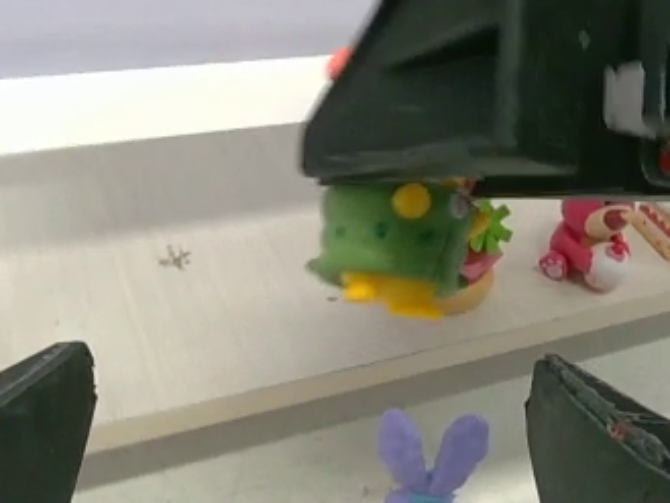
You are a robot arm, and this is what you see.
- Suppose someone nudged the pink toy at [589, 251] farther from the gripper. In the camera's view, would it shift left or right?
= right
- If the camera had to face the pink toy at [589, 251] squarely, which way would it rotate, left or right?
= right
